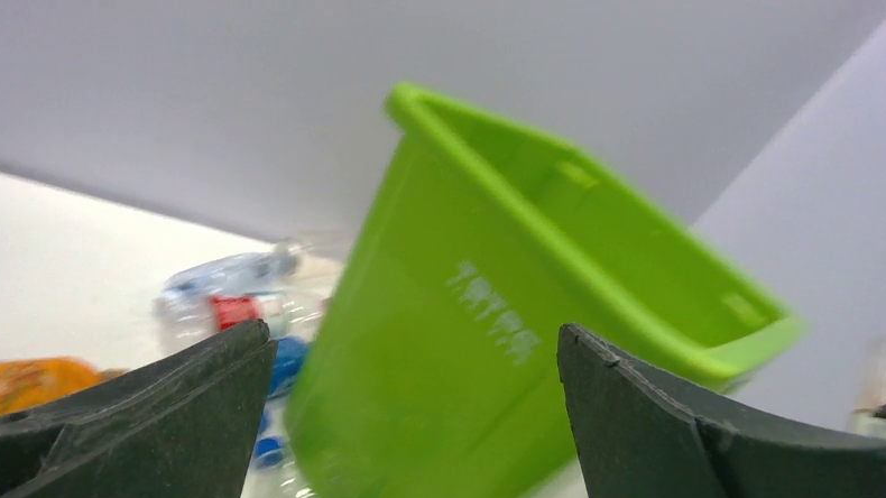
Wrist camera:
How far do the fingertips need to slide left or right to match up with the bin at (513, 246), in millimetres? right 52 millimetres
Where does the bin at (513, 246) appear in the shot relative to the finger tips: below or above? above
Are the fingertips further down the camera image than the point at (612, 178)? yes
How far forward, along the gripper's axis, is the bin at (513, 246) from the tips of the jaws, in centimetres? 11.1 centimetres
